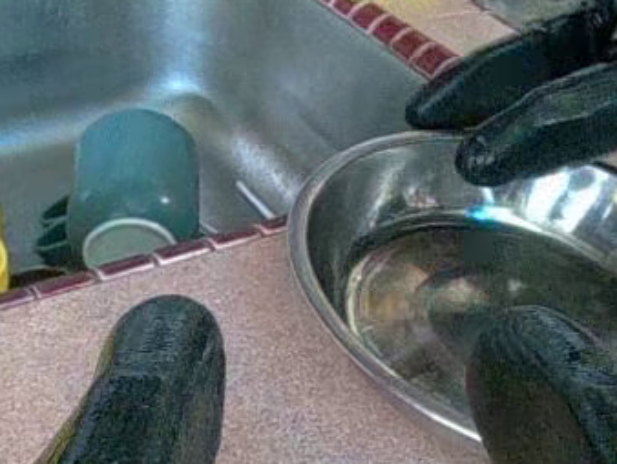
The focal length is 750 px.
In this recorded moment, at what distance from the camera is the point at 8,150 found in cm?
52.2

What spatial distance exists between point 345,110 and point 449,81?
203 millimetres

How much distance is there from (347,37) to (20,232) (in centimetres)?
24.1

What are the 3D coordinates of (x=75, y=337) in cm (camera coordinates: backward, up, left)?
(-20.7, -3.0, 6.7)

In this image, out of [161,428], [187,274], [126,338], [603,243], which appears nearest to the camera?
[161,428]

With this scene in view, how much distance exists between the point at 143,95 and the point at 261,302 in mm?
378

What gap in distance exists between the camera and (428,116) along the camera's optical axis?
268 mm

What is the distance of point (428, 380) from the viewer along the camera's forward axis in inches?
8.38

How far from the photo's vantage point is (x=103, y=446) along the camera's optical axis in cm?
6.8

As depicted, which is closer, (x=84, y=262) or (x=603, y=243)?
(x=603, y=243)

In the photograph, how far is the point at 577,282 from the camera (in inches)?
10.21

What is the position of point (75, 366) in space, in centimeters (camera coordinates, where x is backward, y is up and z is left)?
(-19.9, -3.7, 6.5)

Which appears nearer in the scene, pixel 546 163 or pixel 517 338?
pixel 517 338

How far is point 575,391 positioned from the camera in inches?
3.12

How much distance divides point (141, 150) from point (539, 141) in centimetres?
28.4

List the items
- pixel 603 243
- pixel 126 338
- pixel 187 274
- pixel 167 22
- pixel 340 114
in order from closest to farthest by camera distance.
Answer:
1. pixel 126 338
2. pixel 187 274
3. pixel 603 243
4. pixel 340 114
5. pixel 167 22

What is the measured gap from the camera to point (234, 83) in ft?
1.822

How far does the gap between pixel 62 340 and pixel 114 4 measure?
0.373 m

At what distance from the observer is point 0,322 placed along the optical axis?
0.208 m

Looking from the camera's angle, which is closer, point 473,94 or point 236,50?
point 473,94

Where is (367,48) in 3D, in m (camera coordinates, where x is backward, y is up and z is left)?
(-0.442, 0.107, -0.034)

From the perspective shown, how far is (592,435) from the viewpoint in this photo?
72 mm

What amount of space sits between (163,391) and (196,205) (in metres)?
0.372
